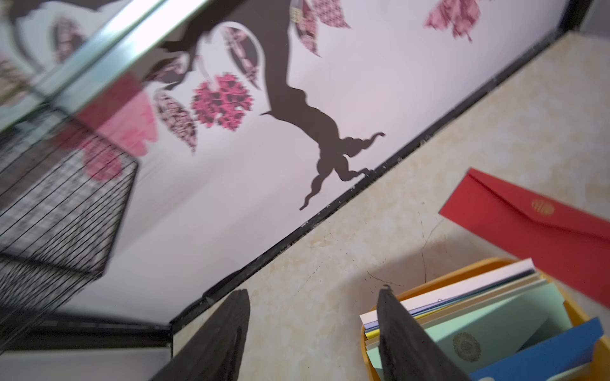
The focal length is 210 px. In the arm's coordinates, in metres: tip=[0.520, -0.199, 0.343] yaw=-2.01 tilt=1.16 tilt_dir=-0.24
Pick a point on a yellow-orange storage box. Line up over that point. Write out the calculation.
Yellow-orange storage box: pixel (489, 262)
Spot straight below the gripper: (394, 340)
Error right in the image ≈ 0.144 m
Error up in the image ≈ 0.073 m
Image right, in the arm's axes = (cos(yaw), sin(yaw)) = (cos(-2.01), sin(-2.01)) = (-0.425, -0.905)
Image up, in the arm's axes = (-sin(yaw), cos(yaw)) = (0.905, -0.425)
Move = error right × image right + error up × image up = 0.144 × (-0.425, -0.905) + 0.073 × (0.905, -0.425) = (0.005, -0.161) m
New position = tip + move = (0.520, -0.199) + (0.005, -0.161) = (0.525, -0.360) m
Distance to move = √(0.005² + (-0.161)²) = 0.161 m
Lined up to begin with (within 0.02 m)? 0.161 ≥ 0.02, so no
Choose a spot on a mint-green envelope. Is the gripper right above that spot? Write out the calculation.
Mint-green envelope: pixel (494, 317)
Spot straight below the gripper: (394, 340)
Error right in the image ≈ 0.121 m
Error up in the image ≈ 0.014 m
Image right, in the arm's axes = (cos(yaw), sin(yaw)) = (cos(-2.01), sin(-2.01)) = (-0.425, -0.905)
Image up, in the arm's axes = (-sin(yaw), cos(yaw)) = (0.905, -0.425)
Move = error right × image right + error up × image up = 0.121 × (-0.425, -0.905) + 0.014 × (0.905, -0.425) = (-0.039, -0.115) m
New position = tip + move = (0.520, -0.199) + (-0.039, -0.115) = (0.481, -0.314) m
Distance to move = √((-0.039)² + (-0.115)²) = 0.121 m
Lined up (within 0.02 m)? 0.121 ≥ 0.02, so no
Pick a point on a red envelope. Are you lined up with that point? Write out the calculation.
Red envelope: pixel (534, 227)
Spot straight below the gripper: (394, 340)
Error right in the image ≈ 0.239 m
Error up in the image ≈ 0.129 m
Image right, in the arm's axes = (cos(yaw), sin(yaw)) = (cos(-2.01), sin(-2.01)) = (-0.425, -0.905)
Image up, in the arm's axes = (-sin(yaw), cos(yaw)) = (0.905, -0.425)
Move = error right × image right + error up × image up = 0.239 × (-0.425, -0.905) + 0.129 × (0.905, -0.425) = (0.015, -0.271) m
New position = tip + move = (0.520, -0.199) + (0.015, -0.271) = (0.535, -0.470) m
Distance to move = √(0.015² + (-0.271)²) = 0.271 m
Lined up (within 0.02 m)? 0.271 ≥ 0.02, so no
